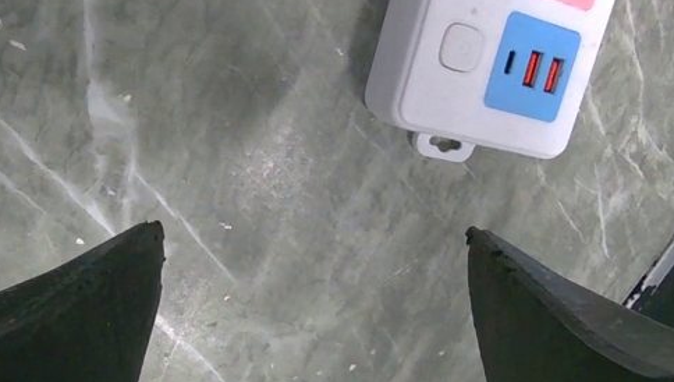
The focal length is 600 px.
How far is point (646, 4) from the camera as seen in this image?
0.261 meters

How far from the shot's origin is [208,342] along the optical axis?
0.236 metres

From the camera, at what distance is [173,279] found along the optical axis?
0.223 metres

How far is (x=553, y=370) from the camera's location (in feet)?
0.305

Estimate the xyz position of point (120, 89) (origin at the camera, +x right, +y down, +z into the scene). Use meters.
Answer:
(-0.071, -0.033, 0.196)

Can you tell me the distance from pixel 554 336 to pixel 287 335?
0.554 feet

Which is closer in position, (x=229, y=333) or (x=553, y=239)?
(x=229, y=333)

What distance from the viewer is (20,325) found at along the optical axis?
8.5cm

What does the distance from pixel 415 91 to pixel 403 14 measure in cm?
2.7

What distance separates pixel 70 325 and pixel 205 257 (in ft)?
0.412

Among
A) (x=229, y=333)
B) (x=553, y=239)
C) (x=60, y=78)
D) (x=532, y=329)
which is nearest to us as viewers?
(x=532, y=329)

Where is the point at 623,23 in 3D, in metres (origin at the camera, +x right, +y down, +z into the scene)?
(0.126, -0.074, 0.259)

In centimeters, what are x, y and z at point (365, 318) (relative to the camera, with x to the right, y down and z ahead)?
(1.2, 5.4, 25.9)

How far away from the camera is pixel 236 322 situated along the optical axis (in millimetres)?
238

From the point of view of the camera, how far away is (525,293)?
0.106 meters

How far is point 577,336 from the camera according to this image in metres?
0.084

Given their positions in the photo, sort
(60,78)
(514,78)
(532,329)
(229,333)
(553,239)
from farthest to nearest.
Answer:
(553,239)
(229,333)
(514,78)
(60,78)
(532,329)

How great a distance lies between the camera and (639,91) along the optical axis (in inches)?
10.80

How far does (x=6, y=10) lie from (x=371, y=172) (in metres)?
0.136

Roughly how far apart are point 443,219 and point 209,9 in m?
0.129

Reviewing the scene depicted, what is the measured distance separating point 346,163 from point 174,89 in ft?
0.230

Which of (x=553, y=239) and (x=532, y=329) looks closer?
(x=532, y=329)

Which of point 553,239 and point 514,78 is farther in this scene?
point 553,239
